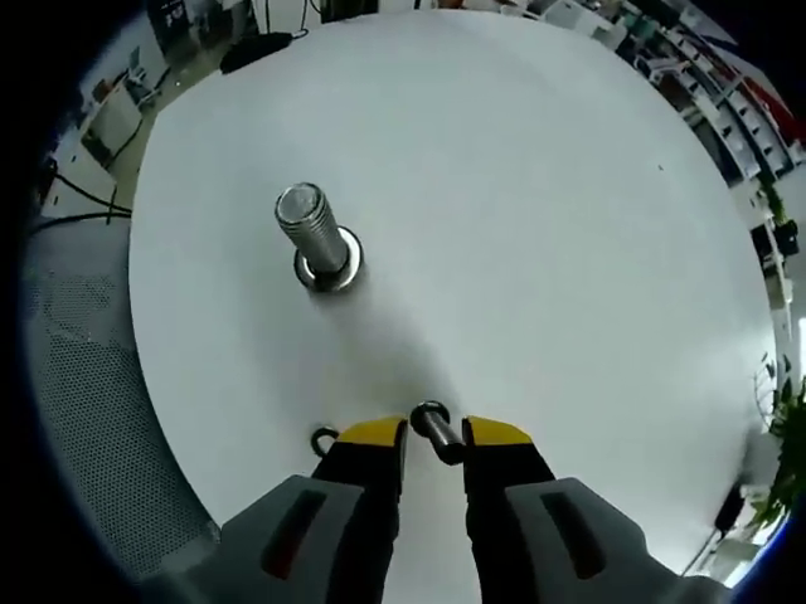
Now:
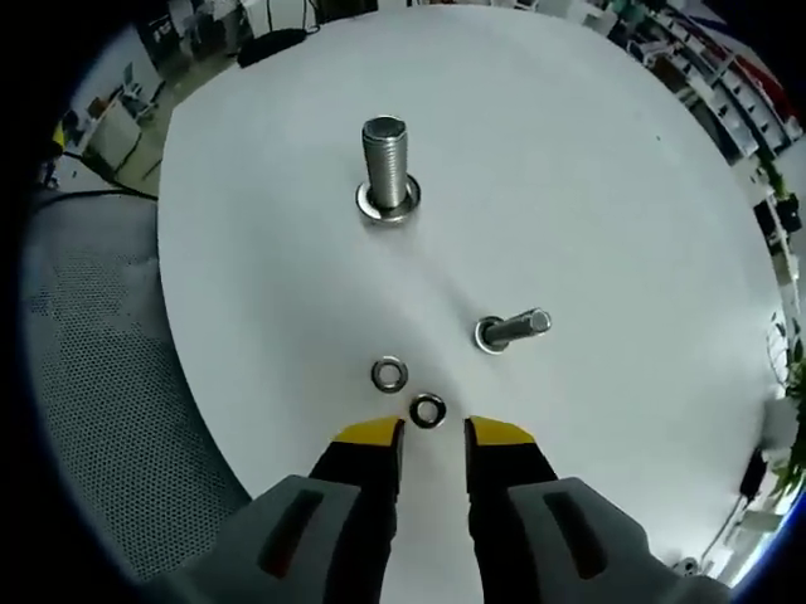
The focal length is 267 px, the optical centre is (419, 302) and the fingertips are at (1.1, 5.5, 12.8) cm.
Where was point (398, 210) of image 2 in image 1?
[340, 276]
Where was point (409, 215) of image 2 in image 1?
[354, 278]
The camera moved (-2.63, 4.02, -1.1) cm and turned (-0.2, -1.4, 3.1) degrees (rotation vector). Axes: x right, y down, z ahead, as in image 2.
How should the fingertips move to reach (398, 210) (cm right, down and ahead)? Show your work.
In image 1: (340, 276)
Lens distortion: small
Corrected for the turn = (340, 276) rotated by (0.2, 1.4, -3.1) degrees = (346, 279)
Shift in y = 279 - 210 = 69 px
Pixels from centre = 279 - 302 = -23 px
Depth = (focal length * move down - pixels from centre * move ahead) / shift = (267 * 4.02 - (-23) * (-1.1)) / 69 = (1073.34 - 25.3) / 69 = 1048.04 / 69 = 15.2 cm
Right of the camera: about -1.2 cm
Down from the camera: about -5.4 cm
Offset = (right, down, depth) - fingertips = (-1.2, -5.4, 15.2) - (1.1, 5.5, 12.8) = (-2.3, -10.9, 2.4) cm
Between the fingers? no
